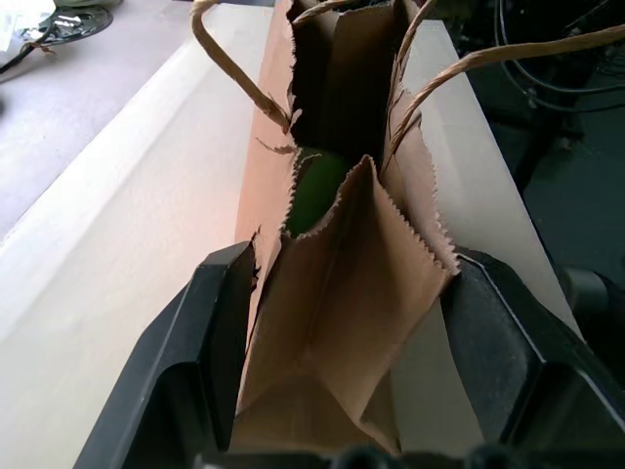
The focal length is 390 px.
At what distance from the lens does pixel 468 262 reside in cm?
7.8

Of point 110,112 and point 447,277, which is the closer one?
point 447,277

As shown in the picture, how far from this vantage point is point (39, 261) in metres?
0.235

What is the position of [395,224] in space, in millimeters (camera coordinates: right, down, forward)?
(18, -3, 81)

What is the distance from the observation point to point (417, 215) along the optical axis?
0.083m

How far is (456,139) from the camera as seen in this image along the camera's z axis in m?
0.344

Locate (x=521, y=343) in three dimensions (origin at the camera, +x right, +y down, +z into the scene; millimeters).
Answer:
(34, 17, 62)

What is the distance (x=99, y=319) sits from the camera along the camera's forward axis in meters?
0.211

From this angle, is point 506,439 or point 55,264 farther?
point 55,264

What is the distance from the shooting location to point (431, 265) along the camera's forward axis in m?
0.079

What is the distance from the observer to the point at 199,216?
0.267 meters

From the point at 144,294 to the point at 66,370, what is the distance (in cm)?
5.3

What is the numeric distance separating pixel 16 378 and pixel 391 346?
19.3 centimetres

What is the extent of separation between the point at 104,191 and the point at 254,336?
0.238 metres

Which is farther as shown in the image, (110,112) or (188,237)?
(110,112)

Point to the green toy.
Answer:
(314, 191)

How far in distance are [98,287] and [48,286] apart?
29 mm

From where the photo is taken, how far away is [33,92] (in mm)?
374
